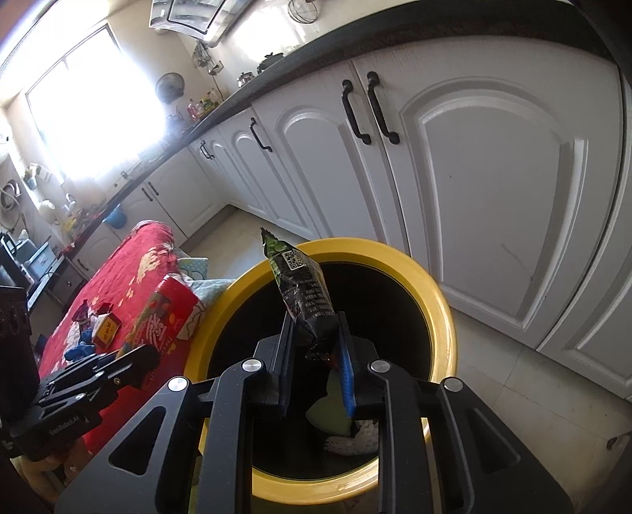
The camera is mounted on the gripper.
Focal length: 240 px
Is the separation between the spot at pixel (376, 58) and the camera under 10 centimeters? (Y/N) N
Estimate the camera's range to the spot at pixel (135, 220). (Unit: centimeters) 139 centimeters
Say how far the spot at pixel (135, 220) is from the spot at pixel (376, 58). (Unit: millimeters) 1795 millimeters
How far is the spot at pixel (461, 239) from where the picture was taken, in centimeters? 39 centimeters
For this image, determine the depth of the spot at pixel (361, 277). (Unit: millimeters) 274 millimeters
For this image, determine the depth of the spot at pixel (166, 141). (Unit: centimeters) 171 centimeters
